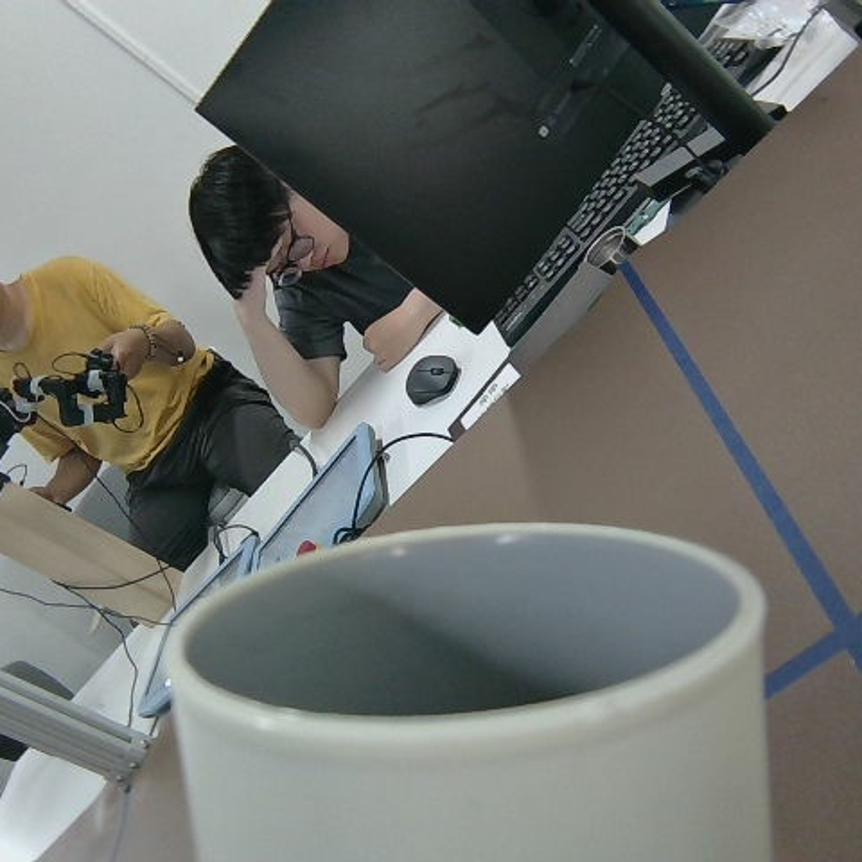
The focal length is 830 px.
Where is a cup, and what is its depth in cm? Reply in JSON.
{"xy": [325, 755], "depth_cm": 9.0}
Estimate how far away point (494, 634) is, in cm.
15.4
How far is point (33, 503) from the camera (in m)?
1.63
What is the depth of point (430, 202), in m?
0.73
